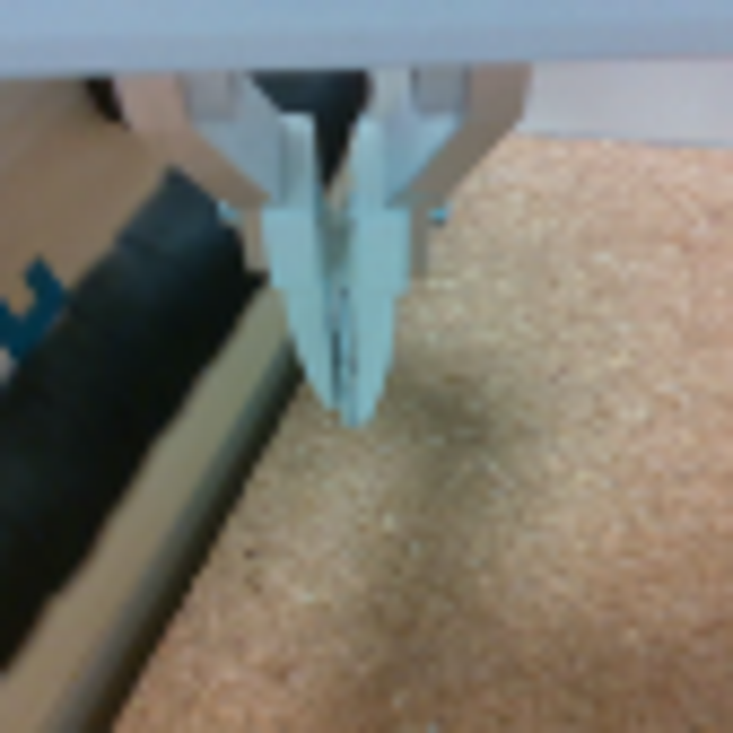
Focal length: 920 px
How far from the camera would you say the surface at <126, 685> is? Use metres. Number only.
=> 0.273
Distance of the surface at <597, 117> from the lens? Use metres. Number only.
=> 0.386
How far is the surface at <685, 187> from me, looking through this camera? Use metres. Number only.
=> 0.366
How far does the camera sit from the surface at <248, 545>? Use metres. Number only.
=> 0.302
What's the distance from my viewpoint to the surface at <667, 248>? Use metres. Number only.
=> 0.349
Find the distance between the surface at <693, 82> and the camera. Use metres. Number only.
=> 0.372
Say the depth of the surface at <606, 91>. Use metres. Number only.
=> 0.382
